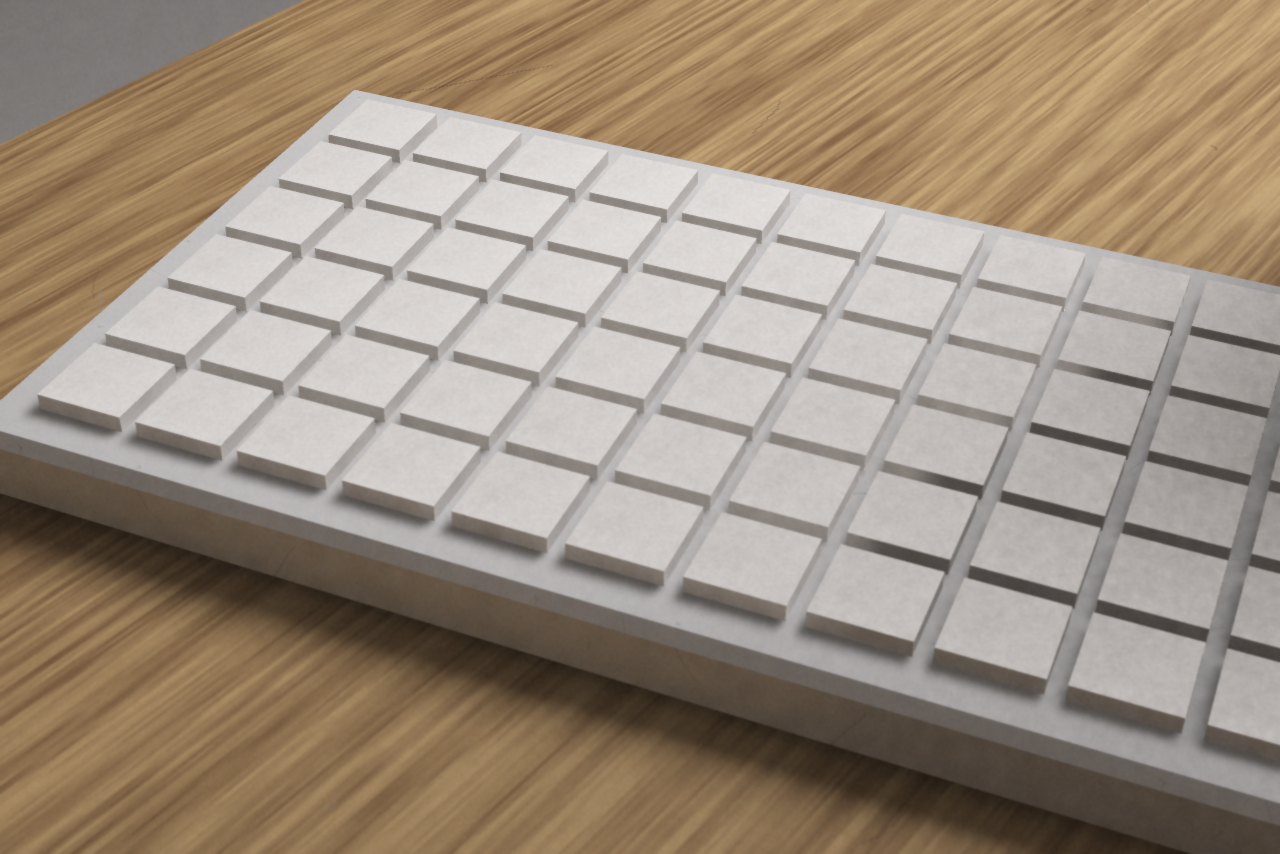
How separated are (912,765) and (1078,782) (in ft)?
0.08

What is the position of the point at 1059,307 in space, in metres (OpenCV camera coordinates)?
(0.074, -0.021, 0.344)

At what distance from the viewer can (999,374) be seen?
328 millimetres

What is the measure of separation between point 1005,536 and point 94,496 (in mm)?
144

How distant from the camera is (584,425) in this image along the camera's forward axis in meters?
0.32

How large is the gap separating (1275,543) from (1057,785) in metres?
0.06

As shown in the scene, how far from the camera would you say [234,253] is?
1.168ft

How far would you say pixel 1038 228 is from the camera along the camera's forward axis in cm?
39.7

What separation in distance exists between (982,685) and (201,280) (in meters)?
0.16

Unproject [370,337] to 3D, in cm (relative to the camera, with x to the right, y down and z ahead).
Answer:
(-4.6, -1.5, 33.8)

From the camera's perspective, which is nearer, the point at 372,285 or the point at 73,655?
the point at 73,655

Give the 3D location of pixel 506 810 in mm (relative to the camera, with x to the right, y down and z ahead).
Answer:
(-19, 53, 273)

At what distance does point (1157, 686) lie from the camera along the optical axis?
0.885 ft

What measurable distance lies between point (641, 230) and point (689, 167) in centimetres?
3.0

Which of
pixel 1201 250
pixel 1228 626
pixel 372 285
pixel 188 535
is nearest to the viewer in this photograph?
pixel 1228 626

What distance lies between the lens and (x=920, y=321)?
1.115 feet

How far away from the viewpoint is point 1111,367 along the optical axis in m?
0.33

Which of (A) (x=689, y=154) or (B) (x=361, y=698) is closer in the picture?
(B) (x=361, y=698)

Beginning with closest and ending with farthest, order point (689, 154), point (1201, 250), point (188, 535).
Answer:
point (188, 535)
point (1201, 250)
point (689, 154)

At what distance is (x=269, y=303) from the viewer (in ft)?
1.13

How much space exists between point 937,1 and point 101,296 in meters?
0.22

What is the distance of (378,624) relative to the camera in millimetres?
303

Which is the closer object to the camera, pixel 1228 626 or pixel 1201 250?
pixel 1228 626
